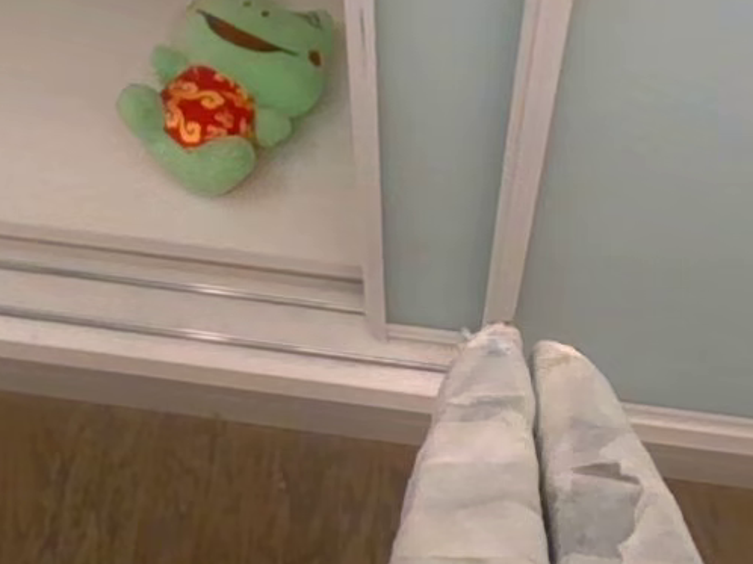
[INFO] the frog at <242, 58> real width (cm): 15.9
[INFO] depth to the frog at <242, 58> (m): 0.733
